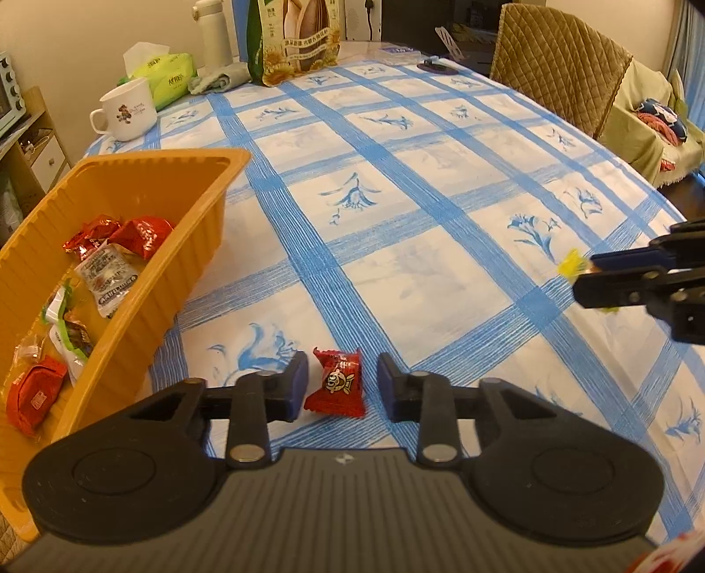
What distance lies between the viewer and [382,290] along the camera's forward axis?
214 millimetres

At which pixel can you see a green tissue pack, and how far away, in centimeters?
[169,76], 45.6 centimeters

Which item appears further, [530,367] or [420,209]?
[420,209]

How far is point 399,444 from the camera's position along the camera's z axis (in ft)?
0.501

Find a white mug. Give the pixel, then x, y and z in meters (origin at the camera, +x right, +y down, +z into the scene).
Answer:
[125, 108], at (-0.322, -0.252, 0.357)

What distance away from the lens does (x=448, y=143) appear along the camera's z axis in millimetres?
340

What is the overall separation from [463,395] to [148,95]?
1.803ft

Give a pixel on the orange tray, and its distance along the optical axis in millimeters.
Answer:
(176, 160), 221 millimeters

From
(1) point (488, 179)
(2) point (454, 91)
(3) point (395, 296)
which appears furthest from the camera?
(2) point (454, 91)

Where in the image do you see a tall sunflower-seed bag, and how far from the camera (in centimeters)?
(295,39), 45.0 centimeters

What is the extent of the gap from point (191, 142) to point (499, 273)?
381mm

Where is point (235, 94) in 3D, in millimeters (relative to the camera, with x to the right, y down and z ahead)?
(-183, -309, 469)

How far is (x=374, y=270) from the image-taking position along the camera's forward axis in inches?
8.87

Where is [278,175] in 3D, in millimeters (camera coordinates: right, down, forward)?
(-63, -100, 302)

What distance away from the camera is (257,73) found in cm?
47.4

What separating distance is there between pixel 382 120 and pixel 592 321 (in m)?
0.325

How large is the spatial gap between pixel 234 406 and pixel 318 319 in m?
0.125

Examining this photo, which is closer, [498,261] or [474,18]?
[498,261]

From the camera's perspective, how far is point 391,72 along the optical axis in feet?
1.712

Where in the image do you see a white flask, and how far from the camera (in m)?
(213,32), 0.524 m

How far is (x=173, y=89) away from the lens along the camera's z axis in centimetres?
47.6

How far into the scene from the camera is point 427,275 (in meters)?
0.221
